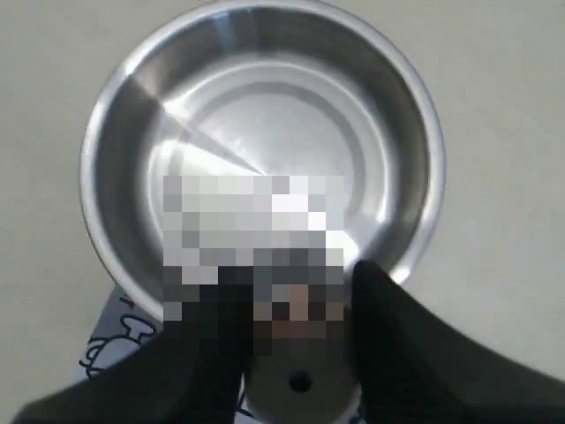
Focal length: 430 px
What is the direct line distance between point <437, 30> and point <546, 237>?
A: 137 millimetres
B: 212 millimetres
A

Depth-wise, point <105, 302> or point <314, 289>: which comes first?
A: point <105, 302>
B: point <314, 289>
B

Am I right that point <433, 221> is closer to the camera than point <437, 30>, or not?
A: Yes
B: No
A

